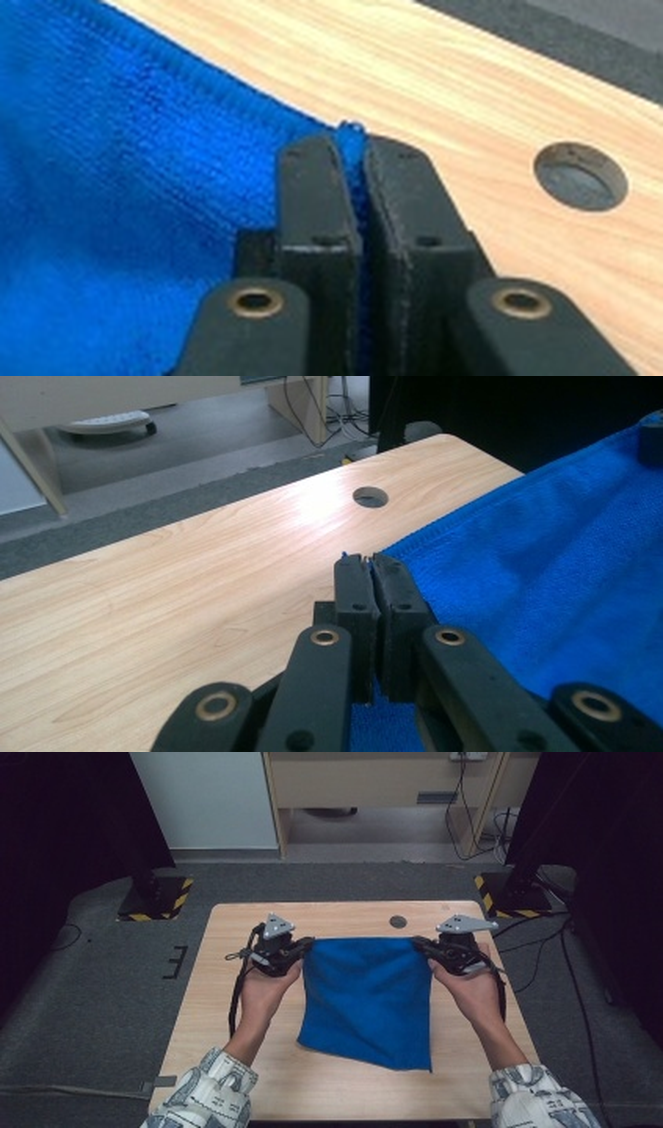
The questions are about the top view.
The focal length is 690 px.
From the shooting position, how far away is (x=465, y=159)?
385 mm

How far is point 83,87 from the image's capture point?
0.144m

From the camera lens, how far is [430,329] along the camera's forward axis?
0.262 feet

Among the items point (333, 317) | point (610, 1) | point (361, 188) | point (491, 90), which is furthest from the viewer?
point (610, 1)

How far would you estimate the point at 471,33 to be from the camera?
45.8 centimetres

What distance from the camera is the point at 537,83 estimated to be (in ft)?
1.410

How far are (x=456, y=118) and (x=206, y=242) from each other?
309 millimetres

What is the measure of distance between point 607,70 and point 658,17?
0.239 m

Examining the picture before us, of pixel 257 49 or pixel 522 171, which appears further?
pixel 257 49

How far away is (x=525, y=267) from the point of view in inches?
13.47

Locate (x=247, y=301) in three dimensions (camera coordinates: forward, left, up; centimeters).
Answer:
(7.2, 0.9, -1.2)

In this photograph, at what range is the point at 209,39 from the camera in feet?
1.429

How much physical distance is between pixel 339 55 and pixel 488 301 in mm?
376

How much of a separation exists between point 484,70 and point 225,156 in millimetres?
345

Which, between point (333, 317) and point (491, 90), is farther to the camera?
point (491, 90)

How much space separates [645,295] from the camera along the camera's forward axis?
33.7 centimetres

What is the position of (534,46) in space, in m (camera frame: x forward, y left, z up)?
(1.389, -0.406, 0.286)

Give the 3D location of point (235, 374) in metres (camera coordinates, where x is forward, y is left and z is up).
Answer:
(0.060, 0.008, -0.016)

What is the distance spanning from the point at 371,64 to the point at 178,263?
1.079 feet

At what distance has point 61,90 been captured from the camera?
14.6 centimetres

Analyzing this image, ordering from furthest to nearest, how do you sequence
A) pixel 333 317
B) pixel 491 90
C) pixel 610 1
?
1. pixel 610 1
2. pixel 491 90
3. pixel 333 317

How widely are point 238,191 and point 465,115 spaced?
0.312 metres

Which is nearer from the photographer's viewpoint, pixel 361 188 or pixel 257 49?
pixel 361 188
